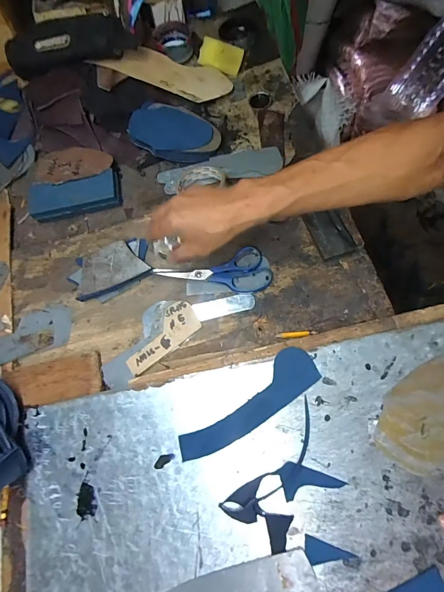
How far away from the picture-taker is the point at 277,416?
41.1cm

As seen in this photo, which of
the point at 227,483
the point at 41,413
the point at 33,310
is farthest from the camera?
the point at 33,310

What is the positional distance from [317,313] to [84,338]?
35.5cm

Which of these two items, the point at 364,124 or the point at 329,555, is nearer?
the point at 329,555

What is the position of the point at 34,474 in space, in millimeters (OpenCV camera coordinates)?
(-247, 236, 424)

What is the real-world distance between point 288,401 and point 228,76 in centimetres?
63.4

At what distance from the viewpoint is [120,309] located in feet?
1.660

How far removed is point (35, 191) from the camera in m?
0.573

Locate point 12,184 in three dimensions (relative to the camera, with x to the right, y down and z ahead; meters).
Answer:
(-0.398, -0.212, 0.609)

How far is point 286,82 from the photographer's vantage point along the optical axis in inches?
24.67

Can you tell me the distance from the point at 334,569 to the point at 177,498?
194 mm

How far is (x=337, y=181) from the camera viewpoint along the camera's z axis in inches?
13.75

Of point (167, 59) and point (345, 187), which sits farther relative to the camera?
point (167, 59)

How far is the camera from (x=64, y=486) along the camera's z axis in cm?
41.6

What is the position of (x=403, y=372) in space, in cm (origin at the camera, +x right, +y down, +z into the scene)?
(22.8, 9.6, 40.3)

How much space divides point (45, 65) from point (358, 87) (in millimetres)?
1399

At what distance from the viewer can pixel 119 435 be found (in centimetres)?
42.6

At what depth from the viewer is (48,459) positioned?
16.84 inches

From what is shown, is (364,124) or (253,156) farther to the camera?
(364,124)

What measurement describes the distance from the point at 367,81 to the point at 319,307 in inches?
56.96

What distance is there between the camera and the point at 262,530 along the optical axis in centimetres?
37.6

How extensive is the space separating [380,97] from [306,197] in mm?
1324

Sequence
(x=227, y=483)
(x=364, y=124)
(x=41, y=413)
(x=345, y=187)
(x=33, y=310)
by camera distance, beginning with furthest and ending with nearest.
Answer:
1. (x=364, y=124)
2. (x=33, y=310)
3. (x=41, y=413)
4. (x=227, y=483)
5. (x=345, y=187)
